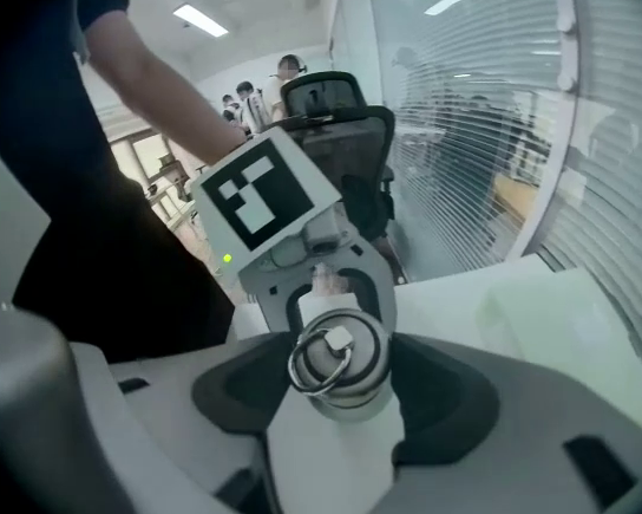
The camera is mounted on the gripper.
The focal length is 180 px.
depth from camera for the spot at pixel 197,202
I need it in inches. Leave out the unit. 3.8
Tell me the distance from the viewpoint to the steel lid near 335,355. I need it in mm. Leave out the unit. 83
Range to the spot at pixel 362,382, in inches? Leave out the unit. 3.0
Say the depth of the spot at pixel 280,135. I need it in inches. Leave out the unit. 3.8
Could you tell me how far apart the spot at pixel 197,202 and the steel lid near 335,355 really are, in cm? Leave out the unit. 11.7
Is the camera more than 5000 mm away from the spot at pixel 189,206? no
